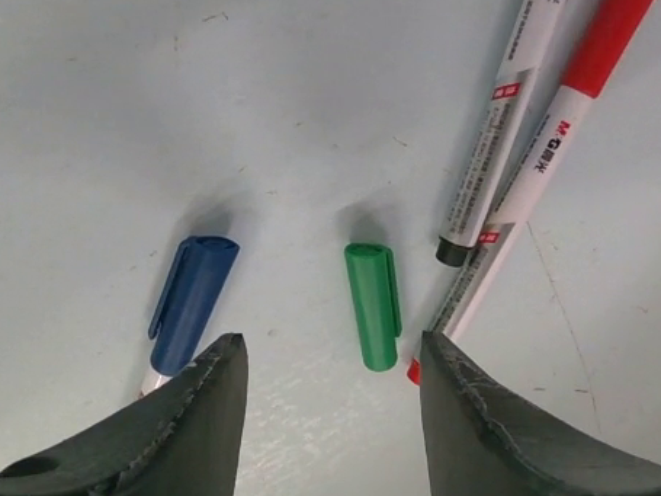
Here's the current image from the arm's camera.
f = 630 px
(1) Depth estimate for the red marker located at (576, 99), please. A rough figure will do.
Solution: 17 cm
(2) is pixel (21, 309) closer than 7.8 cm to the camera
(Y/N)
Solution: N
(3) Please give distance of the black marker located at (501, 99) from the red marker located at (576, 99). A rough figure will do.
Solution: 2 cm
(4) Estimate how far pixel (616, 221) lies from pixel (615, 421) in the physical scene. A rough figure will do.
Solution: 9 cm
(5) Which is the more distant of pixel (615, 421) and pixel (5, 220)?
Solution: pixel (615, 421)
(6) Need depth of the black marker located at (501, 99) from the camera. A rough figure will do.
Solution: 17 cm
